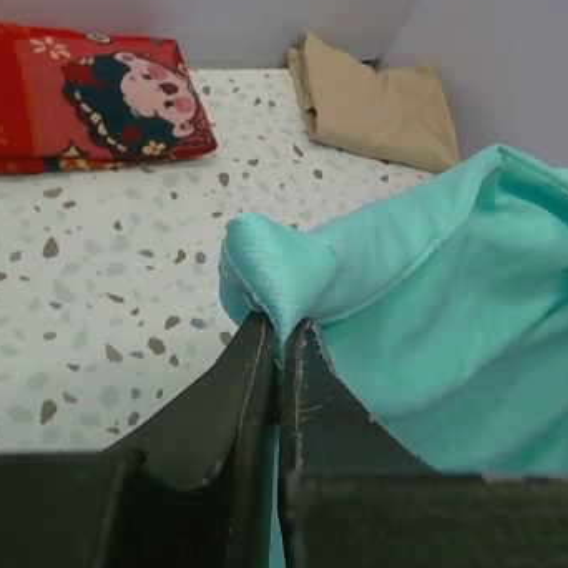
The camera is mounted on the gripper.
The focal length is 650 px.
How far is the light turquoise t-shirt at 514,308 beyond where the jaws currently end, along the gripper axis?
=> about 61 mm
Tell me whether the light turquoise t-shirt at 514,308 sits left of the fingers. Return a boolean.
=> false
